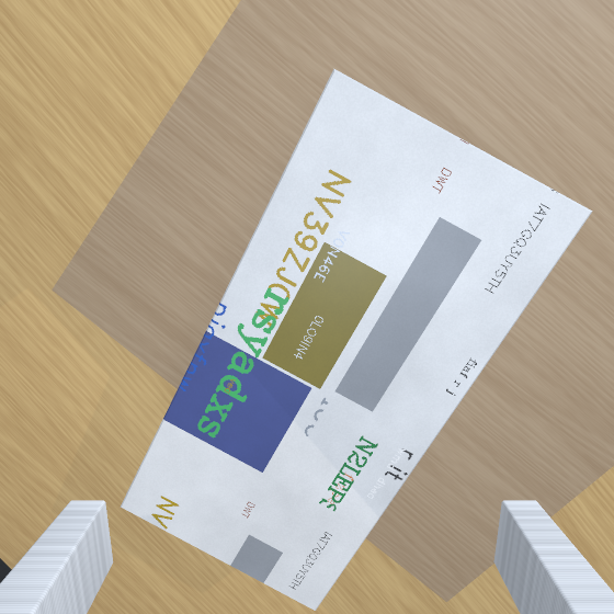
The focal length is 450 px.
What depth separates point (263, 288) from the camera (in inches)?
8.05

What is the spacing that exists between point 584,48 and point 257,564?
0.33 m

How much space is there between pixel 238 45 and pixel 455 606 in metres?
0.41

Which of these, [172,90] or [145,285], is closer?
[172,90]

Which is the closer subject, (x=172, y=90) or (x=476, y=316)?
(x=476, y=316)

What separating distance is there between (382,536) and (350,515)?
0.12 m

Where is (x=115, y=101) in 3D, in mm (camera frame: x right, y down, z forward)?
(-119, -127, 279)

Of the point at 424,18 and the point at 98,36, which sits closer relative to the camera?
the point at 424,18

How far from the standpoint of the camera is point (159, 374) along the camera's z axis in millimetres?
317

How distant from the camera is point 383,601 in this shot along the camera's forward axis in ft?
1.12

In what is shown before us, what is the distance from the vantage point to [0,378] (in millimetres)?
335

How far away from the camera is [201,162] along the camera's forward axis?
0.919ft

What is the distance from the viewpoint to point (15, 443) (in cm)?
34.6

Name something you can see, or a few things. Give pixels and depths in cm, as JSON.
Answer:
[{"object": "box", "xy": [345, 339], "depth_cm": 20.6}]

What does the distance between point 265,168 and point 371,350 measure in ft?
0.45

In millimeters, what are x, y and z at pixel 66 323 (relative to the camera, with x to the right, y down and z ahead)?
(-170, 12, 318)

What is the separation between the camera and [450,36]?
9.82 inches

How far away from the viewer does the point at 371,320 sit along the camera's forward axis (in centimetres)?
20.2
